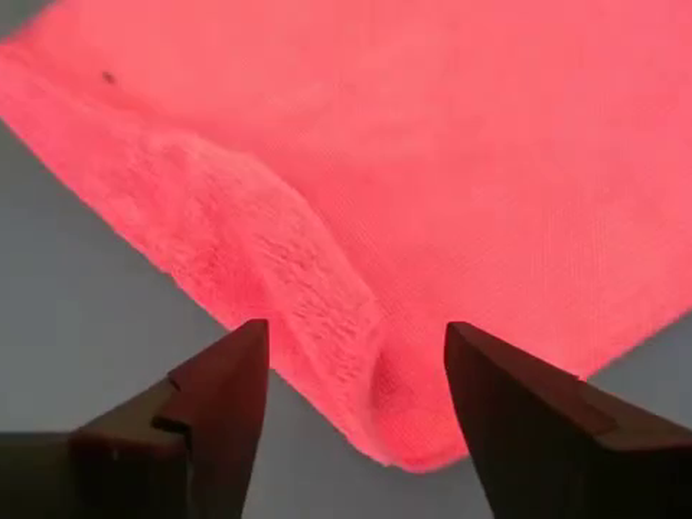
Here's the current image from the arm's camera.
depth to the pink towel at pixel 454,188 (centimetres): 18.4
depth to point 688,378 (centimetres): 15.0
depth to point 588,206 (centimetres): 17.1
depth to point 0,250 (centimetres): 24.9
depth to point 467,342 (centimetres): 9.4
